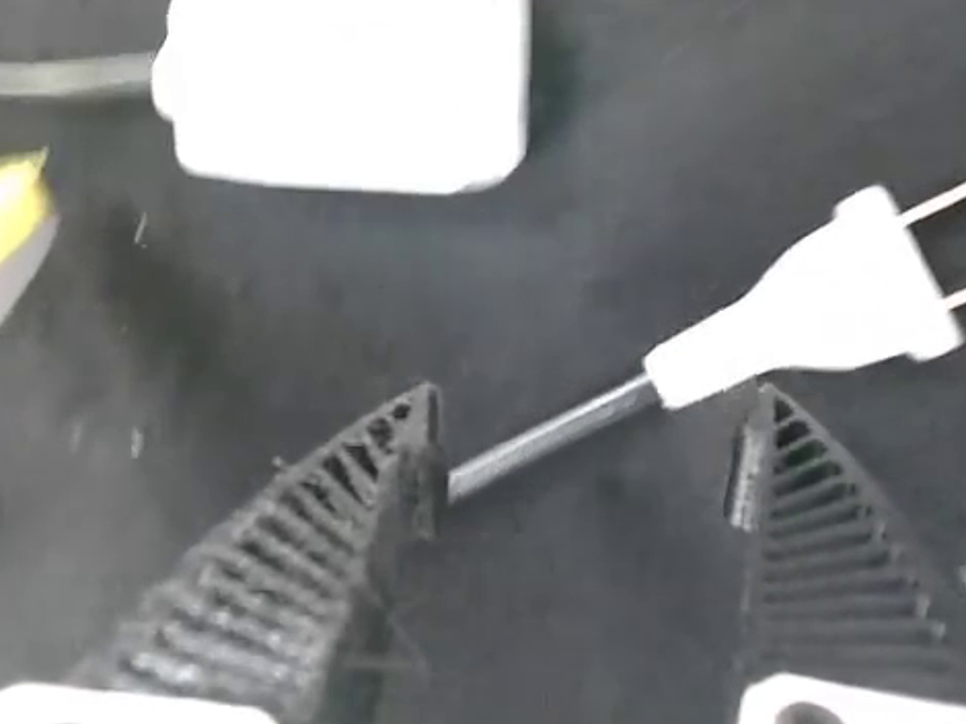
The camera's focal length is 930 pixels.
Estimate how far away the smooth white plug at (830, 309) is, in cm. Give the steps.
Real span ≈ 4.1 cm
Endpoints: (661, 398), (924, 261)
Span in pixels = √((924 − 661)² + (398 − 261)²) = 297 px
Distance from the camera = focal length × real span ÷ span in pixels = 930 × 4.1 ÷ 297 = 12.8 cm
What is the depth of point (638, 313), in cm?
14.2
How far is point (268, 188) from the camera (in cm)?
15.5
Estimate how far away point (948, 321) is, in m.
0.13
